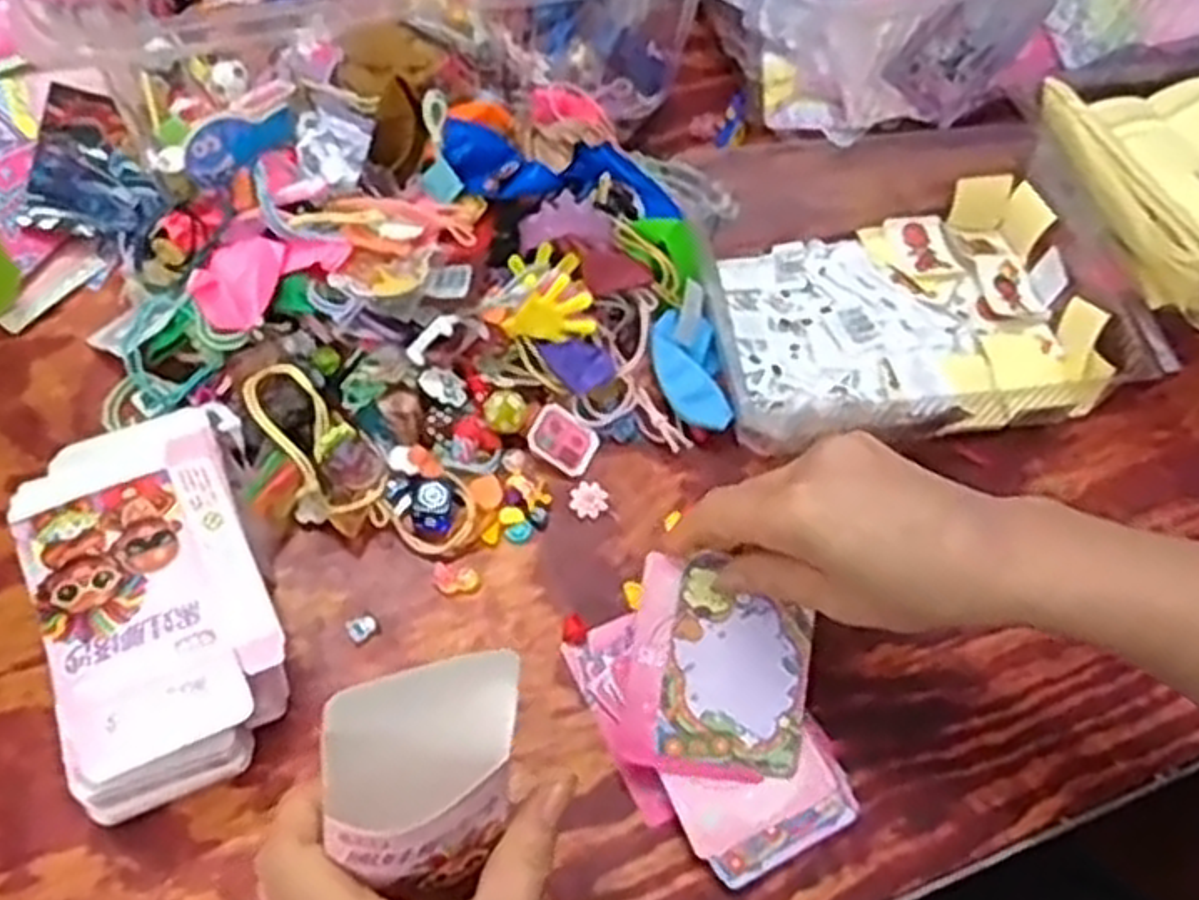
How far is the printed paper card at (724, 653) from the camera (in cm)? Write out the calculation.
Opposite edges: (710, 557), (712, 769)
Actual span ≈ 8.9 cm
Span in the image = √((712 − 710)² + (769 − 557)²) = 212 px
Focal length ≈ 1110 px
Distance = focal length × actual span / span in the image = 1110 × 8.9 / 212 = 46.6 cm
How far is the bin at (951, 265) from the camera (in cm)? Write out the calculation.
Opposite edges: (712, 318), (1130, 275)
Actual span ≈ 21.8 cm
Span in the image = √((1130 − 712)² + (318 − 275)²) = 420 px
Distance = focal length × actual span / span in the image = 1110 × 21.8 / 420 = 57.6 cm
